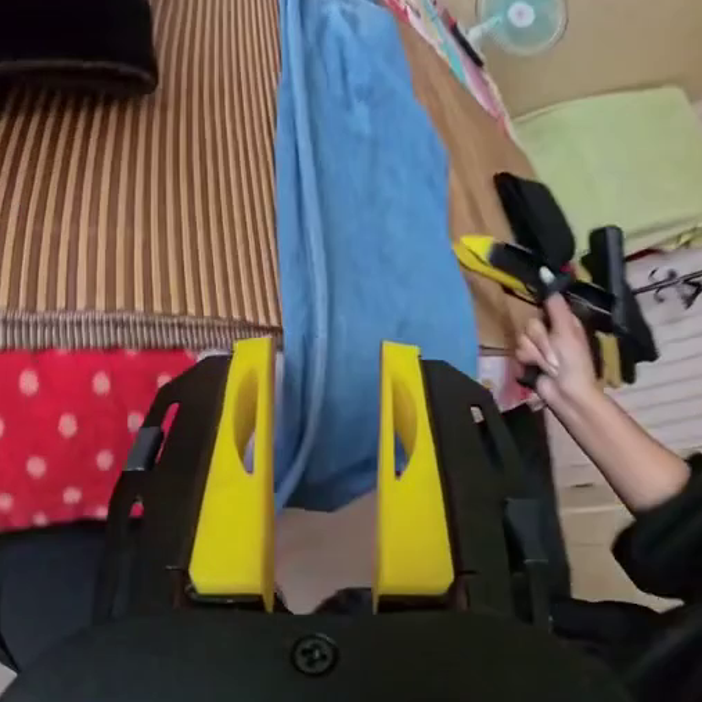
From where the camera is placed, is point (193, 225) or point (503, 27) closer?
point (193, 225)

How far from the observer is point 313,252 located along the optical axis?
0.258 metres

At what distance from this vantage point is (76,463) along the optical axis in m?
0.151

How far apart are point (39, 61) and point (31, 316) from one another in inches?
5.26

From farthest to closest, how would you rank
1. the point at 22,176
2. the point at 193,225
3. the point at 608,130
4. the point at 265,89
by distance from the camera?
the point at 608,130 > the point at 265,89 > the point at 193,225 > the point at 22,176

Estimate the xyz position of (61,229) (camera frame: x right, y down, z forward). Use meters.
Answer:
(-0.141, -0.060, 0.154)

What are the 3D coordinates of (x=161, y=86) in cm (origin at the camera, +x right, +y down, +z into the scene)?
(-12.8, -18.1, 21.1)

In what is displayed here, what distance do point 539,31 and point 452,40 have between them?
0.410m

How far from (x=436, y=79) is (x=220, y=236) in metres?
0.826

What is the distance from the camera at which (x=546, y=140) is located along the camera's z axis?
2047 mm

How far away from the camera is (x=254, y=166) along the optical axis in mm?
259

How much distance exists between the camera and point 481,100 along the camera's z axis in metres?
1.108

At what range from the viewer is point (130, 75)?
167 mm

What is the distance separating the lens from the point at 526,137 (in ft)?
6.904

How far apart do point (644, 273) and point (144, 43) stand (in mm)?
2866

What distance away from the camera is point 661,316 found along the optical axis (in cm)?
213.1

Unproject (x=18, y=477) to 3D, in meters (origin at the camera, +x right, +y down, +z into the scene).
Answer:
(-0.149, 0.057, 0.131)

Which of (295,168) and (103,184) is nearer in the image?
(103,184)

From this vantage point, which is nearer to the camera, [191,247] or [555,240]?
[191,247]

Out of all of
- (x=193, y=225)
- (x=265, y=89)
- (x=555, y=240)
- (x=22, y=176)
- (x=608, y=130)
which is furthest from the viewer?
(x=608, y=130)

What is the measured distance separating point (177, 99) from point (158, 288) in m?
0.147

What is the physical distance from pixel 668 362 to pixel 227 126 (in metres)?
2.957

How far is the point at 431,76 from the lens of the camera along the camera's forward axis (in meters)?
0.735
